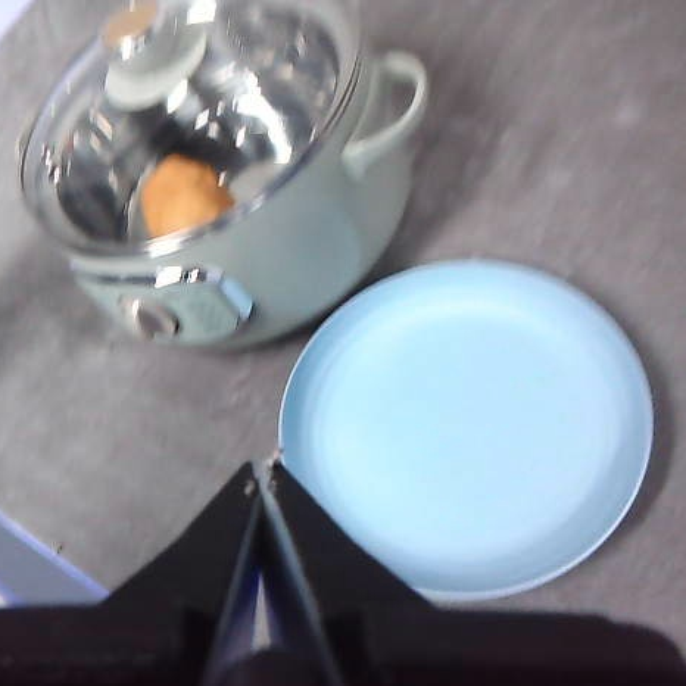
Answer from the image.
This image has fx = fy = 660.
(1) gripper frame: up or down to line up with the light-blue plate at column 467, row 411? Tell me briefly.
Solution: It's down in the gripper's frame.
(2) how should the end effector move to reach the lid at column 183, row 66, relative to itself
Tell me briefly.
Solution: Shift 4.5 centimeters left, 8.7 centimeters up and 31.1 centimeters forward.
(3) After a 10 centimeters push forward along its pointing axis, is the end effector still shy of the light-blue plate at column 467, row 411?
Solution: Yes
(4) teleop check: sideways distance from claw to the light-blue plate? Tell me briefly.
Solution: That's 12.2 centimeters right.
